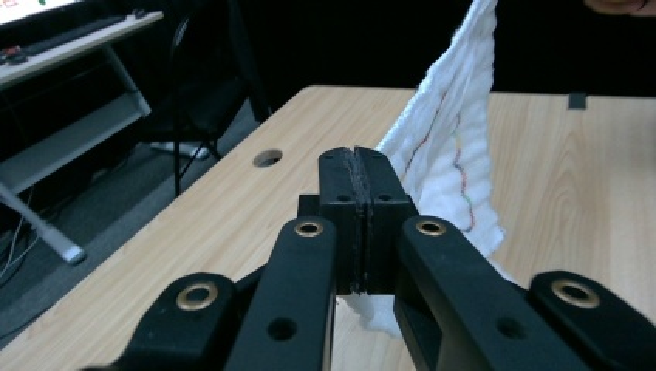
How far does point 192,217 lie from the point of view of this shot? approximately 0.464 metres
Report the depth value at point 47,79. approximately 1.633 metres
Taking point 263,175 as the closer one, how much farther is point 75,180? approximately 1.376 metres
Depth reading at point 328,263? approximately 0.066 metres
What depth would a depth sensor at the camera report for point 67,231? approximately 1.654 metres
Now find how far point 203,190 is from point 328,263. approximately 0.479 metres
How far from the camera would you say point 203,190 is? approximately 0.507 metres
